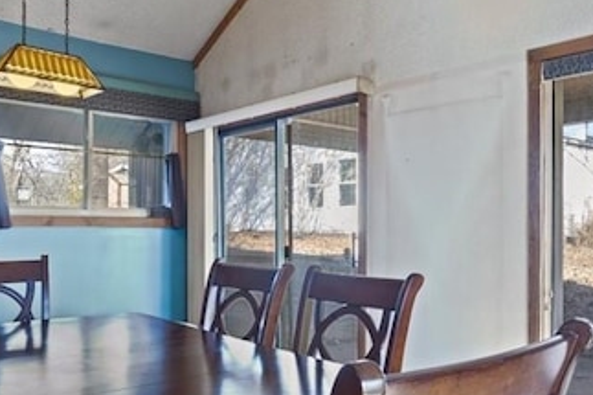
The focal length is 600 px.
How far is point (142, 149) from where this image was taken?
5150 mm

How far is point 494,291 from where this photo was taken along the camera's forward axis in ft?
9.62

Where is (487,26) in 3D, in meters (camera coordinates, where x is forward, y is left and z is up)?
(3.06, -0.97, 0.85)

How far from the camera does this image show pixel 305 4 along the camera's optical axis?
4222 mm

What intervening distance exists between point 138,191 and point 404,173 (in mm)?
2530

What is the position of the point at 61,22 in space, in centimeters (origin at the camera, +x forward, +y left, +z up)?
(465, 169, 125)

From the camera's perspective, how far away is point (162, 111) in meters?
5.10

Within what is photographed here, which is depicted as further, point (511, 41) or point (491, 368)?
point (511, 41)

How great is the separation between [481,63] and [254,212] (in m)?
2.21

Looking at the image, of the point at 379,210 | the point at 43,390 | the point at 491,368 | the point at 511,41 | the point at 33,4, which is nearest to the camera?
the point at 491,368

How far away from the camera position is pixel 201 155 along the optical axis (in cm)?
509

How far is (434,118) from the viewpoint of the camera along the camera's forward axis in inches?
129

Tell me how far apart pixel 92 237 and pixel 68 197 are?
0.35 m

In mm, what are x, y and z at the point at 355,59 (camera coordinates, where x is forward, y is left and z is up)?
(3801, -373, 841)

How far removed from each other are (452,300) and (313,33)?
6.71 ft

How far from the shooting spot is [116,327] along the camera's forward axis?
93.6 inches

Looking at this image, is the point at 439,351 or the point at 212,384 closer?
the point at 212,384

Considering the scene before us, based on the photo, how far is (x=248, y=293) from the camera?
7.69ft

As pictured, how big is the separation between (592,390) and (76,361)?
2233mm

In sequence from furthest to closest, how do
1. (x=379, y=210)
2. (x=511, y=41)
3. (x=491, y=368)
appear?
(x=379, y=210), (x=511, y=41), (x=491, y=368)

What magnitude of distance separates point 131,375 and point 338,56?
279cm

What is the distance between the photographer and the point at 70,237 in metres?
4.62

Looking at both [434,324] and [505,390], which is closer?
[505,390]
